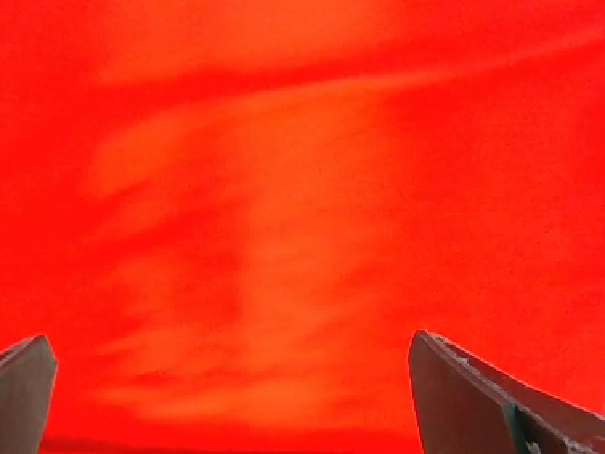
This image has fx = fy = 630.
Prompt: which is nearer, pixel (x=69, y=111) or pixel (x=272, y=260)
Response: pixel (x=69, y=111)

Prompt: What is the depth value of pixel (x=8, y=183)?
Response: 9.1 inches

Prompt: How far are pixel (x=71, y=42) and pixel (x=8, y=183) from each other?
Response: 2.5 inches

